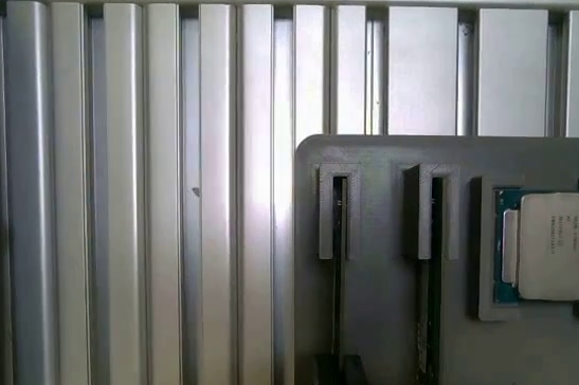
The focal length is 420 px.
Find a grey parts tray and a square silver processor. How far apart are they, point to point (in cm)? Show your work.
Grey parts tray: at (556, 368), depth ≈ 17.8 cm
Square silver processor: at (563, 239), depth ≈ 16.2 cm
Difference in the image plane ≈ 5.6 cm
Depth difference = 17.8 − 16.2 = 1.6 cm
Total distance = √(difference in the image plane² + depth difference²) = √(5.6² + 1.6²) = 5.8 cm
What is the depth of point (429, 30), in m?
0.178
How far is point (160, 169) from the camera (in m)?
0.180
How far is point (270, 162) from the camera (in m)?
0.180
